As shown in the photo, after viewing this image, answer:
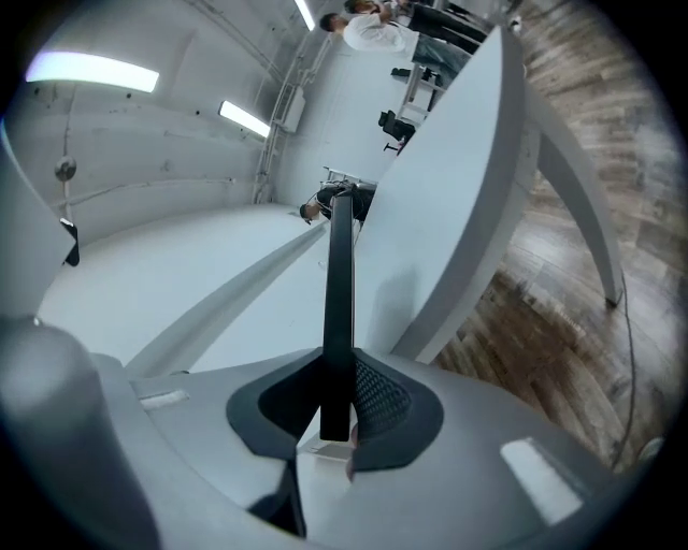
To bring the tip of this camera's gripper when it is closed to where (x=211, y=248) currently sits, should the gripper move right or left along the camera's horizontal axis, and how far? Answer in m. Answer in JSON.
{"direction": "left", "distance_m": 1.157}

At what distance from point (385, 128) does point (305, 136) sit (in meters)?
1.737

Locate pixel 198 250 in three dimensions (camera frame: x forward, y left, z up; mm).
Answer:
(1124, 1233, 213)

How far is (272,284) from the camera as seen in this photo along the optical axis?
1315 millimetres

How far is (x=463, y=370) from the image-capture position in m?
0.750

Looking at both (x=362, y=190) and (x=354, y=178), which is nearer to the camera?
(x=362, y=190)

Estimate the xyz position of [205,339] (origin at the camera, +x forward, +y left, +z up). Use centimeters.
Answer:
(70.3, 74.4, -35.3)

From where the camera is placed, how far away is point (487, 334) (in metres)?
0.685

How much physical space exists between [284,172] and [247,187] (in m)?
1.014

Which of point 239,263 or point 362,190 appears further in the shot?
point 362,190

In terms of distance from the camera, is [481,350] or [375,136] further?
[375,136]

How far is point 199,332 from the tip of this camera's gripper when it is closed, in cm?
104.1

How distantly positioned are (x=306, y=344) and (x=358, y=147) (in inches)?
146.61

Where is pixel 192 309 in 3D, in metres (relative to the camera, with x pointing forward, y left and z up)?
(0.681, 0.796, -0.184)

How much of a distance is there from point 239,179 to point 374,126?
2926 millimetres

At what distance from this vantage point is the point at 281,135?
286.6 cm

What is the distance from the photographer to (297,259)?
6.018 ft

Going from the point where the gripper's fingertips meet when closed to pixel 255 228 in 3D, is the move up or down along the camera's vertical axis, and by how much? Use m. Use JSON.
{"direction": "up", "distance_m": 0.660}

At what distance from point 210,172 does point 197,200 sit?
49.5 cm

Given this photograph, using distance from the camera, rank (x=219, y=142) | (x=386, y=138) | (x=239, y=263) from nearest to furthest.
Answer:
(x=239, y=263) → (x=219, y=142) → (x=386, y=138)

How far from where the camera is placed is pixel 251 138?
226.6 cm

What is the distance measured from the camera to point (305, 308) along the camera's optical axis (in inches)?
46.51

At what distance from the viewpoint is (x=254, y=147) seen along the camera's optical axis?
8.178 feet

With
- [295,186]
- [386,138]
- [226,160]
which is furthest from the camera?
[295,186]

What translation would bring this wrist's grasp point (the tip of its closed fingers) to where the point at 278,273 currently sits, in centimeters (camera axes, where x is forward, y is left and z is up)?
(138.2, 59.1, 7.3)

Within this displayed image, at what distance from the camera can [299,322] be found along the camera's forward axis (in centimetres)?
104.4

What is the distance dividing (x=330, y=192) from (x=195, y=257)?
1.453m
